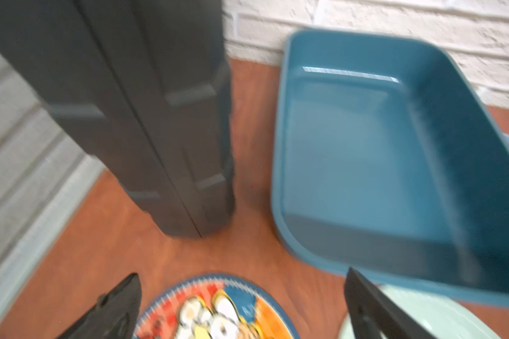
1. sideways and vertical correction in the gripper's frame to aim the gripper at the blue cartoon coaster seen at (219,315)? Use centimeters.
Shift 2.4 cm to the left and 12.8 cm down.
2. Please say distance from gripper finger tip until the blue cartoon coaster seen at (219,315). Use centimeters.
My estimate: 14.0 cm.
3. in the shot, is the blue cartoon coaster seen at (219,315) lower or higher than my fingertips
In the shot, the blue cartoon coaster seen at (219,315) appears lower than the fingertips.
